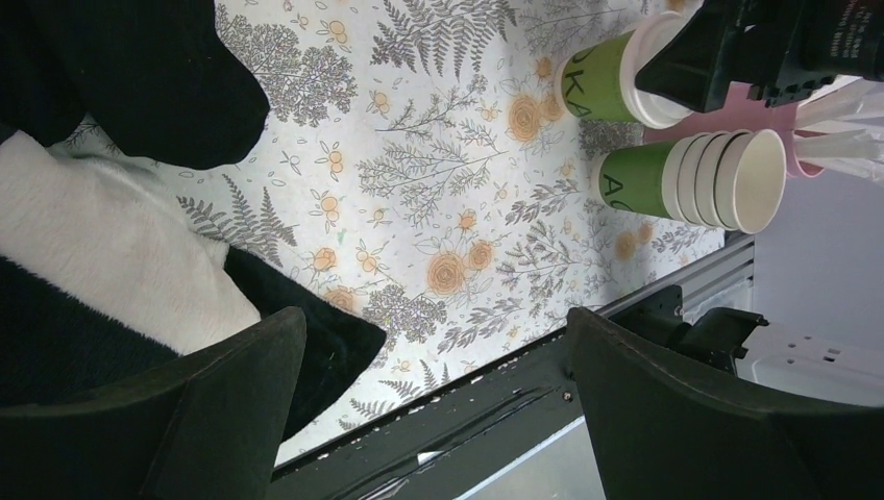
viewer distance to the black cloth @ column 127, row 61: 0.211 m
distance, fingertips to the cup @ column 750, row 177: 0.378 m
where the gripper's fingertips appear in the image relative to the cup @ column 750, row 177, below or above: below
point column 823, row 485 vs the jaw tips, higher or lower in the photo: lower
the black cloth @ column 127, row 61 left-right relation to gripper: left
